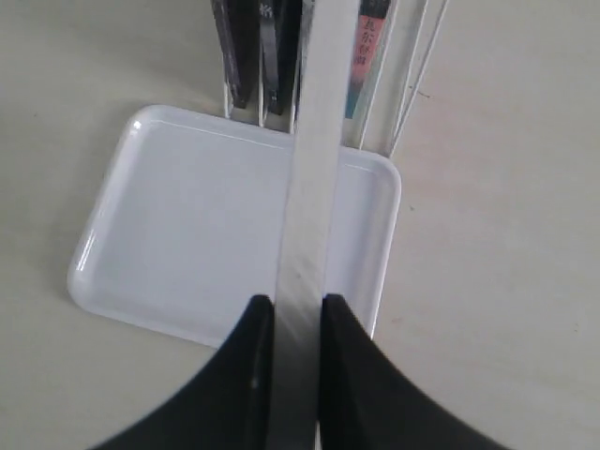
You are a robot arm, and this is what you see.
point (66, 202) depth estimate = 433 mm
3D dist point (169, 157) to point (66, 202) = 103 mm
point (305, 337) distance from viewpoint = 103 mm
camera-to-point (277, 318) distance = 104 mm
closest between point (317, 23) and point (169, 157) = point (317, 23)
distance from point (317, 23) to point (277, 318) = 67 mm
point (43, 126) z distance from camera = 458 mm
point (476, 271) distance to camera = 401 mm
